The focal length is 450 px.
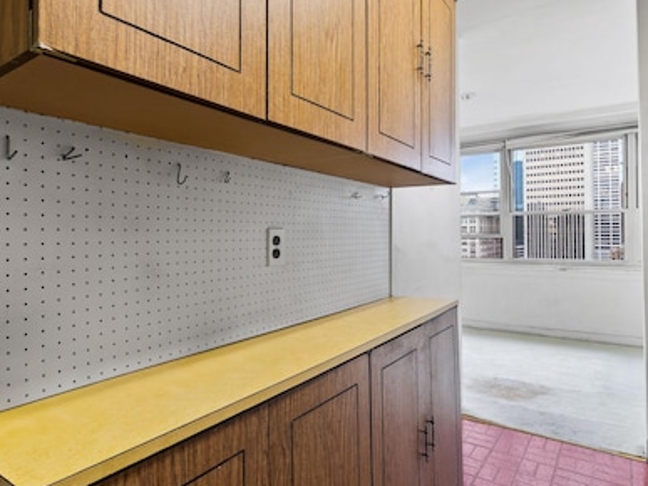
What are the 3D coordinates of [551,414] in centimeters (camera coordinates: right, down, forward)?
(159, 120, 308)

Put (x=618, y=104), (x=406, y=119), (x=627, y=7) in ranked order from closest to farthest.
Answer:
(x=406, y=119) < (x=627, y=7) < (x=618, y=104)

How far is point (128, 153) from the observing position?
43.5 inches

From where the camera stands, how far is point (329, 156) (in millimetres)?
1434

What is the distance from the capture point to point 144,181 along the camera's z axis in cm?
114

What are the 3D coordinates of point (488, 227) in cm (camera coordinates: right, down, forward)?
(229, -22, 616)

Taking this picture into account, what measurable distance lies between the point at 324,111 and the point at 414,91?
640mm

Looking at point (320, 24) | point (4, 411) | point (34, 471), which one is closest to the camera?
point (34, 471)

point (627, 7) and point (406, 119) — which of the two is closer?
point (406, 119)

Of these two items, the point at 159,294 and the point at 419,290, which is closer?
the point at 159,294

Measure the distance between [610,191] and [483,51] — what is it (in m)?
2.94

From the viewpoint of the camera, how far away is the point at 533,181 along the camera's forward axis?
5777 millimetres

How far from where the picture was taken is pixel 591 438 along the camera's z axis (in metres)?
2.73

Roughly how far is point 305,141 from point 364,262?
1.01m

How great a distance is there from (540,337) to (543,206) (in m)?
1.66

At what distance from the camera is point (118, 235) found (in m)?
1.08

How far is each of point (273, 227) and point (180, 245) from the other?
0.40m

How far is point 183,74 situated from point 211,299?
0.70m

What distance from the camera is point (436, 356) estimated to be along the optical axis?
175cm

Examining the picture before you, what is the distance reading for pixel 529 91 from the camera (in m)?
4.43

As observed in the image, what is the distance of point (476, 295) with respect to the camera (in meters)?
6.00

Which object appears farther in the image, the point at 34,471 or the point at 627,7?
the point at 627,7

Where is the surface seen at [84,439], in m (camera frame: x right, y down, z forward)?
(-0.38, 0.31, 0.72)
